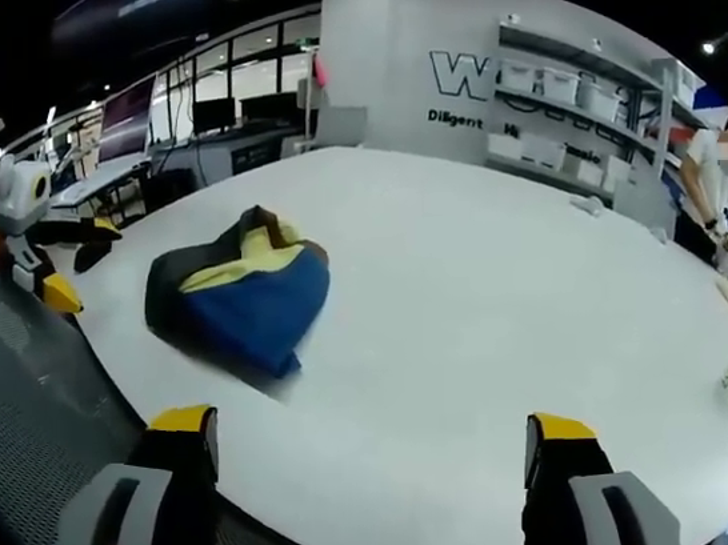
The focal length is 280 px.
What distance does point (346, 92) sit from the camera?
2.31 metres

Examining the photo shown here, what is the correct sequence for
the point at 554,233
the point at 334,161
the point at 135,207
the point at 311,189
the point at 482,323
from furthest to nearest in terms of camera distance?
the point at 135,207 > the point at 334,161 > the point at 311,189 > the point at 554,233 > the point at 482,323

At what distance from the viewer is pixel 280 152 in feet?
7.78

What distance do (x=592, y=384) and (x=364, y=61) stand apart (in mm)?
2834

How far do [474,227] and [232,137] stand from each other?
7.391ft

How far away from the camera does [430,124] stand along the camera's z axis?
2406 millimetres

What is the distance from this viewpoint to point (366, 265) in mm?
349

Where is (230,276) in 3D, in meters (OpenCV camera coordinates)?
(-0.122, 0.003, 0.236)

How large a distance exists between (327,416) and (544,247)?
45.3 centimetres

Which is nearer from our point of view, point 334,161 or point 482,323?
point 482,323

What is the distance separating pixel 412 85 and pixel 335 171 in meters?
2.18

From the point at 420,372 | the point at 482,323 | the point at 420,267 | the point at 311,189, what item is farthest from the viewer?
the point at 311,189

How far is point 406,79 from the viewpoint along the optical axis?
2240 mm

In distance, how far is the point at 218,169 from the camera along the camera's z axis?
2025 mm

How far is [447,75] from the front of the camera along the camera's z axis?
2.10 metres

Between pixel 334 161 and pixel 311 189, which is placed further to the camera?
pixel 334 161

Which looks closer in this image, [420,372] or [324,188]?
[420,372]

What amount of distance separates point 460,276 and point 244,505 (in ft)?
1.06

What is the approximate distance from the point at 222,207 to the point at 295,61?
3.64 meters

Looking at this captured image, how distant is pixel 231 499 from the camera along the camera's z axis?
0.12 meters

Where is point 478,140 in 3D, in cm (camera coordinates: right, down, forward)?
(108.1, -126.8, 232.0)

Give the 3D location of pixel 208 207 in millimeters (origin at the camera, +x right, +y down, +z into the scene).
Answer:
(-338, -146, 538)

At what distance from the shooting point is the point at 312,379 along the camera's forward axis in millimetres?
208
